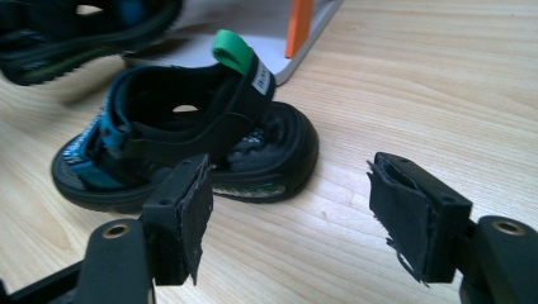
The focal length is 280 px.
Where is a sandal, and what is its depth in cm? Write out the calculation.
Location: (103, 169)
Edges: (87, 127), (301, 112)
Size in pixels = √((301 − 87)² + (127 − 112)²) = 215 px
True size ≈ 13.7 cm
Depth = focal length × true size / size in pixels = 280 × 13.7 / 215 = 17.8 cm
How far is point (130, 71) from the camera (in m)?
0.155
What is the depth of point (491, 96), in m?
0.194
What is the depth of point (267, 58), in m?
0.261
